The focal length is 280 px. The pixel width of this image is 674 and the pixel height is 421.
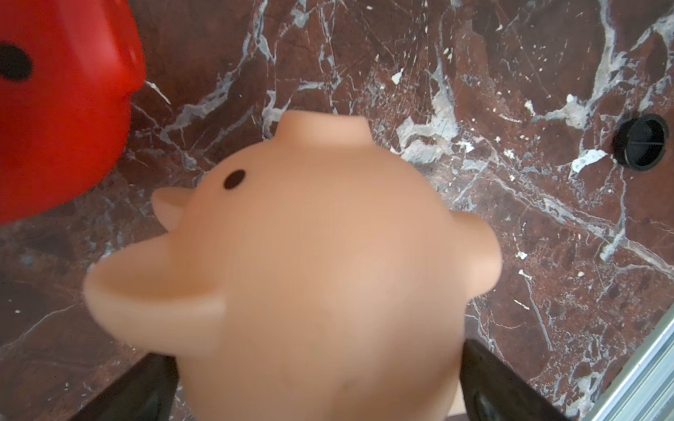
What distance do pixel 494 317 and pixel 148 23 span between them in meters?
0.267

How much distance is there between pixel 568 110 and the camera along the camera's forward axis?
0.189 meters

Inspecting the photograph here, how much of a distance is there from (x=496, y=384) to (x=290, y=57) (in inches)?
5.87

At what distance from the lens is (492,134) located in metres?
0.179

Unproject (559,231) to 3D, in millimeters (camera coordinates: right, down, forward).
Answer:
(153, 13, 207)

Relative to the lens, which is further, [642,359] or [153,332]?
[642,359]

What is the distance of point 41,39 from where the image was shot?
0.061 meters

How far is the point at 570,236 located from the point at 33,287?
0.330 metres

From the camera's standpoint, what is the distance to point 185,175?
141 millimetres

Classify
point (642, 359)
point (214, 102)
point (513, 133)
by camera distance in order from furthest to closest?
point (642, 359) > point (513, 133) > point (214, 102)

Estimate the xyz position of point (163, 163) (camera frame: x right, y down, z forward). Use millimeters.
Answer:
(-90, -23, 137)

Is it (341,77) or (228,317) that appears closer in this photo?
(228,317)

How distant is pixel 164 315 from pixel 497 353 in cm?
23.2

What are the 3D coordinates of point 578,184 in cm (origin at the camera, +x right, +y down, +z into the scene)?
(16.4, -1.7, 20.3)

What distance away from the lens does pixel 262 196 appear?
69 millimetres

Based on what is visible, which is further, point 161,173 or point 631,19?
point 631,19

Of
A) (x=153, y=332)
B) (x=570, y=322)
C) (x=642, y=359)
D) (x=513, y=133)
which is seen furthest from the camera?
(x=642, y=359)

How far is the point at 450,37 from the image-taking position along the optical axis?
16.0 centimetres

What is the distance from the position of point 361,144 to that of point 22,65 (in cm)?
8.7

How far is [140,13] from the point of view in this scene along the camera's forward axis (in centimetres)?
12.1

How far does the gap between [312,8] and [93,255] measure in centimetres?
16.6

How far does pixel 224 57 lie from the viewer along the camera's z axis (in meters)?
0.134

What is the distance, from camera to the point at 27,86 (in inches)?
2.39
